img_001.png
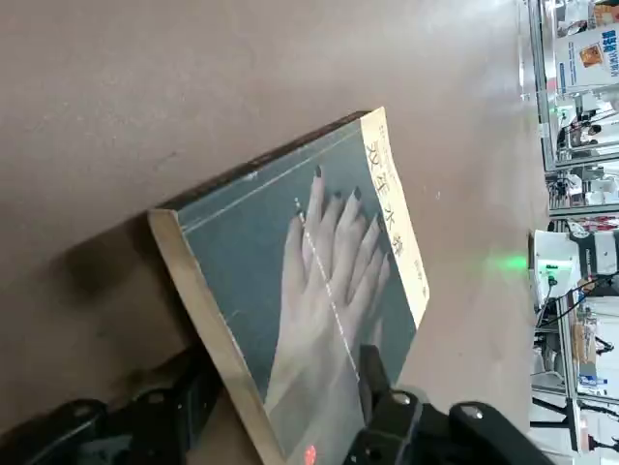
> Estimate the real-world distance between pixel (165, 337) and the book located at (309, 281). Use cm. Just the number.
6.3
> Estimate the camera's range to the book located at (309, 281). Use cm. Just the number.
16.8
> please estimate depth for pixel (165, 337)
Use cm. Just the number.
14.5
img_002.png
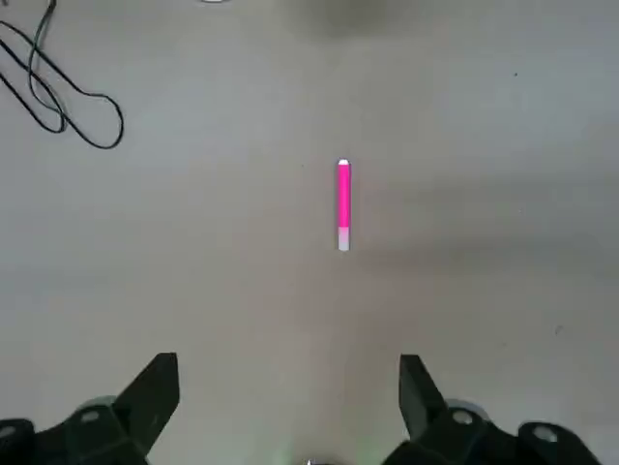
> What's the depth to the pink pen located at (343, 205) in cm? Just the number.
55.7
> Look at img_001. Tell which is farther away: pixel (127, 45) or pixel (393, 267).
pixel (393, 267)
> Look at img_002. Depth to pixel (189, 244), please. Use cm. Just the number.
58.8
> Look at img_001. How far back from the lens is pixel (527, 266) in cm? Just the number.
100.1
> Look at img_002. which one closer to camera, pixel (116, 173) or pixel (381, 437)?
pixel (116, 173)
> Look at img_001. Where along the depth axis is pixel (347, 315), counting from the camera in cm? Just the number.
19.6
